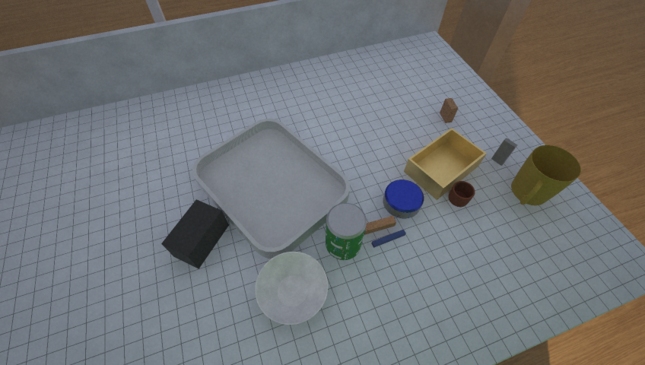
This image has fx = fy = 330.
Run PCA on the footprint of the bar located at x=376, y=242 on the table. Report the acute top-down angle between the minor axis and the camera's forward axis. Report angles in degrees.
22 deg
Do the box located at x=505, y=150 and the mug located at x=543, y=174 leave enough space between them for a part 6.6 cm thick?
no
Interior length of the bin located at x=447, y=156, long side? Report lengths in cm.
14.5 cm
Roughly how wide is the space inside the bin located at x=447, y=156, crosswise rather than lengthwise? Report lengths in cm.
9.3 cm
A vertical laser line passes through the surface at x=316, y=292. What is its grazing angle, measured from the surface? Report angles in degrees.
53 deg
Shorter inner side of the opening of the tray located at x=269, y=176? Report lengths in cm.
23.4 cm
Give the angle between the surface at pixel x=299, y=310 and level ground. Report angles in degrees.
36 deg
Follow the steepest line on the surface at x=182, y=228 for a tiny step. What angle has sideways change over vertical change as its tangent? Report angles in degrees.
90 deg
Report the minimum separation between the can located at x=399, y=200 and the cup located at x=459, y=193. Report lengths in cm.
6.5 cm
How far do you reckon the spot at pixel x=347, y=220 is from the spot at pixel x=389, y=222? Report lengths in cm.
14.0 cm
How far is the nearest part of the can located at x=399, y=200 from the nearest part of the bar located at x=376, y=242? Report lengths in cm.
2.8 cm
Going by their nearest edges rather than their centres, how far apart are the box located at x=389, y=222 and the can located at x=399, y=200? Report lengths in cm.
0.9 cm
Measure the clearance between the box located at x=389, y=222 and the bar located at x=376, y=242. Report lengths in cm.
1.7 cm
